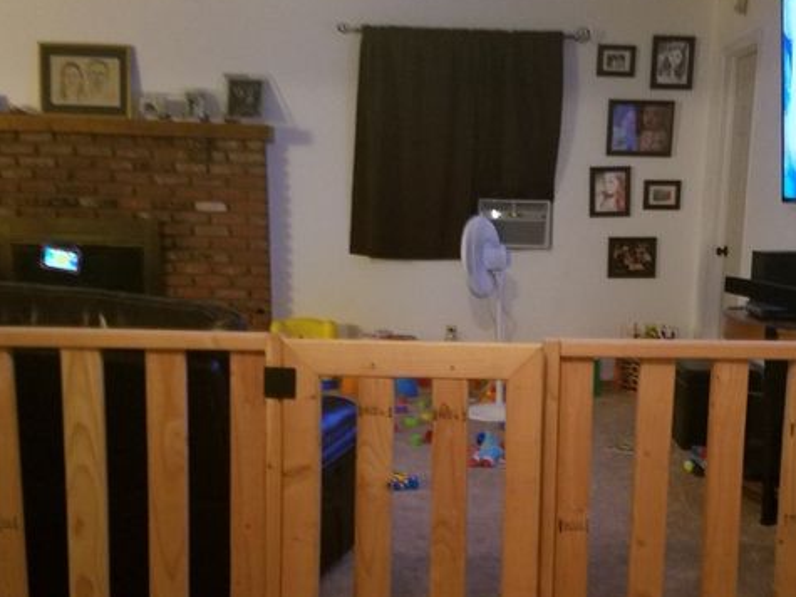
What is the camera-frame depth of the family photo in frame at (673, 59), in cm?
568.0
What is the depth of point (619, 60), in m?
5.676
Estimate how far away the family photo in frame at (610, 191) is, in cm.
582.4
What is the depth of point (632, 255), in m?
5.895
